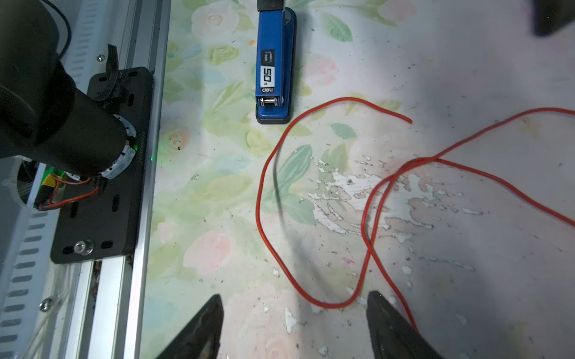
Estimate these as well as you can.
Between pixel (x=293, y=247) and pixel (x=317, y=143), the one that lies farther from the camera is pixel (x=317, y=143).
Between pixel (x=394, y=65) and pixel (x=510, y=225), the one that lies farther from the camera is pixel (x=394, y=65).
Between pixel (x=481, y=63) and pixel (x=144, y=258), the one that lies farther from the camera is pixel (x=481, y=63).
Pixel (x=200, y=147) lies at roughly 21.3 cm from the camera.
Pixel (x=481, y=63) and pixel (x=317, y=143) are 20.2 cm apart.
